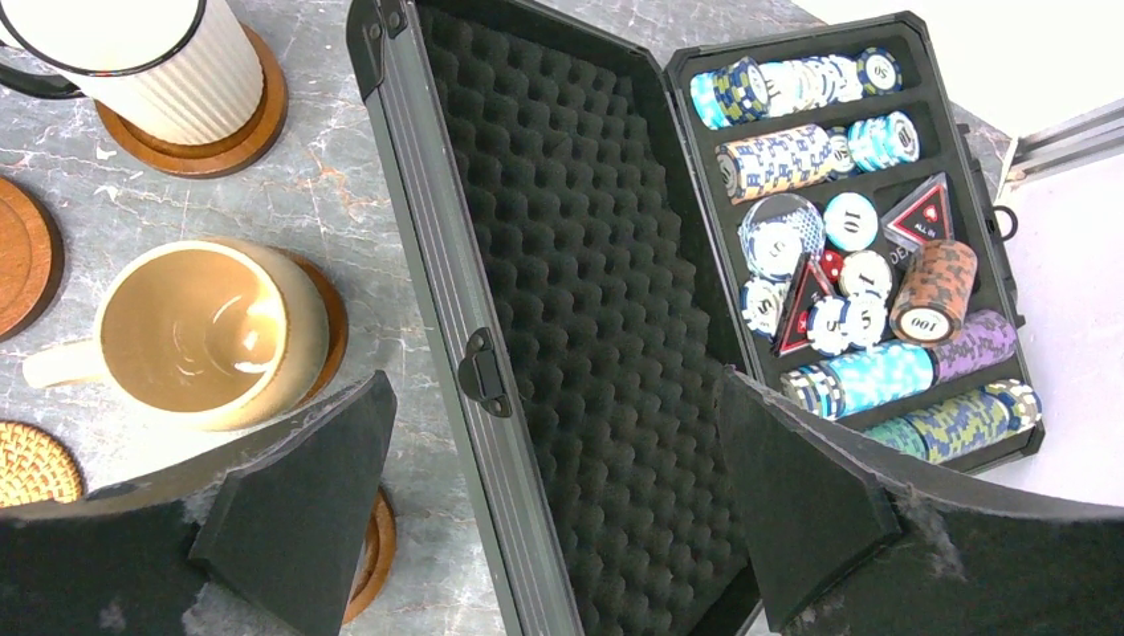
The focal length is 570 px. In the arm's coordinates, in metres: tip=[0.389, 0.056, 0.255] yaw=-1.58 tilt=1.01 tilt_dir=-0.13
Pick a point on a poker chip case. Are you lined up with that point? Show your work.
Poker chip case: at (567, 215)
Going straight down, the gripper lands at: (523, 384)
Gap right in the picture ≈ 0.033 m
Gap up in the picture ≈ 0.089 m
Picture right, in the arm's axes = (cos(yaw), sin(yaw)) = (cos(-1.58), sin(-1.58)) = (-0.009, -1.000)
Picture up, in the arm's axes = (-sin(yaw), cos(yaw)) = (1.000, -0.009)
Move = gap right × picture right + gap up × picture up = 0.033 × (-0.009, -1.000) + 0.089 × (1.000, -0.009) = (0.089, -0.034) m
New position = tip + move = (0.389, 0.056) + (0.089, -0.034) = (0.478, 0.022) m
Distance to move = √(0.089² + (-0.034)²) = 0.095 m
Lined up (within 0.02 m)? 0.095 ≥ 0.02, so no
